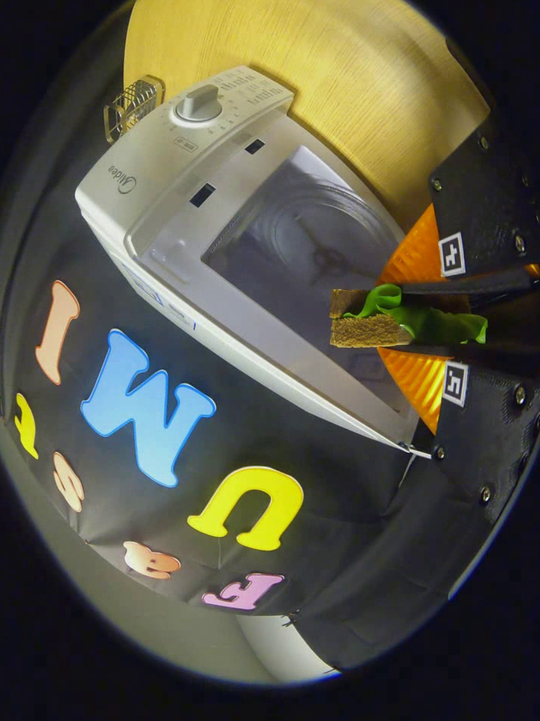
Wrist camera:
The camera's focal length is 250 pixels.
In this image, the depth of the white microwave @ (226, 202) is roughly 143 mm.
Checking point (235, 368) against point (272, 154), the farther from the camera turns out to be point (235, 368).
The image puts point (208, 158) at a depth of 123 mm.
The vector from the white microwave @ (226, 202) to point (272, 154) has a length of 81 mm.
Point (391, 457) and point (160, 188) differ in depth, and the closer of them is point (160, 188).
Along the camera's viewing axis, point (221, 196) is 140 mm out.
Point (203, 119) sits 104 mm from the camera.
